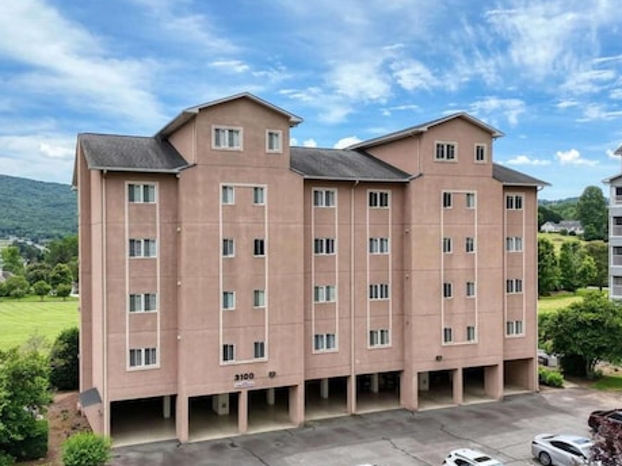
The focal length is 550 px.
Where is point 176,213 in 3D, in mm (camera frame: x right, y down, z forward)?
(-6629, -965, 27512)

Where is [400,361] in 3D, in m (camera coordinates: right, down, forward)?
(5.20, 7.45, 32.05)

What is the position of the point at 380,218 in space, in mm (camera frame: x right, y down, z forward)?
(3990, -818, 32051)

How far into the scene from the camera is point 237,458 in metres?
24.5

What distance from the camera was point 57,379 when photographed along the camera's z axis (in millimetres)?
36800

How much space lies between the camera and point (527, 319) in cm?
3467

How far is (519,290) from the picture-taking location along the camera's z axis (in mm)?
34594

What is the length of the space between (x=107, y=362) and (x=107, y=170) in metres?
8.91

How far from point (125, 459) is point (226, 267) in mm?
9788

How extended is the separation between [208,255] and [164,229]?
97.3 inches

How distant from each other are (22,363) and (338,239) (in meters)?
16.6

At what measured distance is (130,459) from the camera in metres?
24.4

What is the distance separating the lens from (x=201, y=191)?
2707cm

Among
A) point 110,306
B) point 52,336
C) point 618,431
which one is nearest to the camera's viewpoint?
point 618,431

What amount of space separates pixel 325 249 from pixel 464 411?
12194 millimetres

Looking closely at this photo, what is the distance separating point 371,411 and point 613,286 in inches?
1353

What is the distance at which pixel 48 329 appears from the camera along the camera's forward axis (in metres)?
62.7

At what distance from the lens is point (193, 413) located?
30461 millimetres

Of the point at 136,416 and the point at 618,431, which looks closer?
the point at 618,431

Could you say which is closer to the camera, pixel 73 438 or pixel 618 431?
pixel 618 431

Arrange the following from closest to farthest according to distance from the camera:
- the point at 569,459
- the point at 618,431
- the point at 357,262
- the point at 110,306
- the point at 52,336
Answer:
the point at 618,431, the point at 569,459, the point at 110,306, the point at 357,262, the point at 52,336

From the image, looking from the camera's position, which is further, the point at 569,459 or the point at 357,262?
the point at 357,262

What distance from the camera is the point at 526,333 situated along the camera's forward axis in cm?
3474
